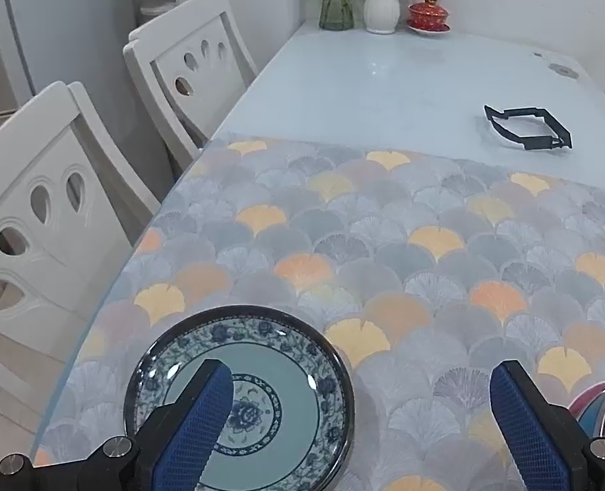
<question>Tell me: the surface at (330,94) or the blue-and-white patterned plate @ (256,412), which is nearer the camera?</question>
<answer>The blue-and-white patterned plate @ (256,412).</answer>
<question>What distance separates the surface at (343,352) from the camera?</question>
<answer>13.1 inches.</answer>
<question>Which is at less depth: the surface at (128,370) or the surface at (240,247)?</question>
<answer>The surface at (128,370).</answer>
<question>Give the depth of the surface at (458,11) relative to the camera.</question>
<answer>36.0 inches.</answer>
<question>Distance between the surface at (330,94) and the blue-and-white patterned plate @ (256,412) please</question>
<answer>21.9 inches.</answer>
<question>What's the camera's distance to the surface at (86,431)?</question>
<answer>11.4 inches.</answer>
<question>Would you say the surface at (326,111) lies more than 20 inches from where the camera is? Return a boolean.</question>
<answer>True</answer>
